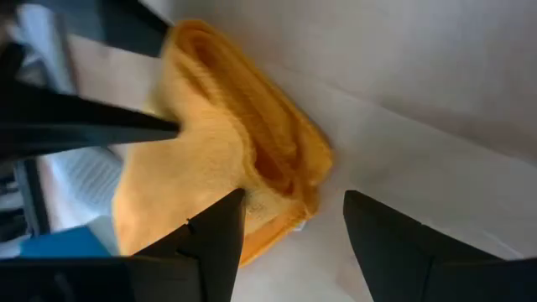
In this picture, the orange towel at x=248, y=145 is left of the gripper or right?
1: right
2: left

2: left

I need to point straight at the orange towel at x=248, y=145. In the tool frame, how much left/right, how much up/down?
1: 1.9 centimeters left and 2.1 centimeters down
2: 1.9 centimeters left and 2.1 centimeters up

2: 1.9 centimeters left and 2.1 centimeters up

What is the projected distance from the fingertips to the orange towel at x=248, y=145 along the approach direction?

0.8 centimeters

